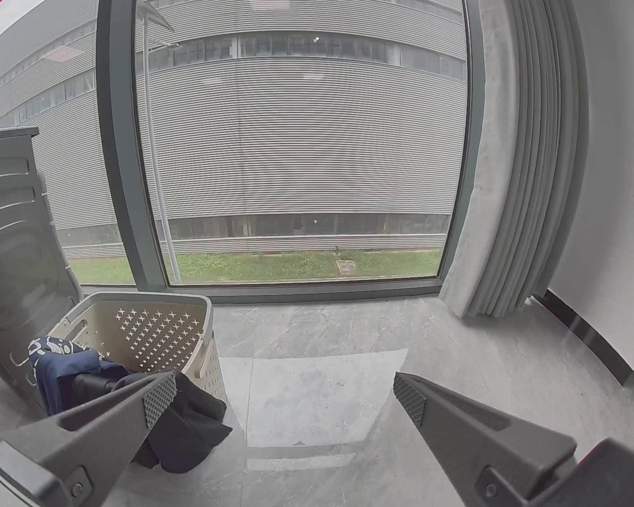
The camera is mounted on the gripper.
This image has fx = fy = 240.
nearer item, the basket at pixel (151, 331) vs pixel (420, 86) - the basket at pixel (151, 331)
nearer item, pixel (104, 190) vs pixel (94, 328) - pixel (94, 328)
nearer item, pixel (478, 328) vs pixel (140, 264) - pixel (140, 264)
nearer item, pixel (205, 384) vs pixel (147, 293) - pixel (205, 384)
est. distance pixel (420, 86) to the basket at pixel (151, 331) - 131.5 cm
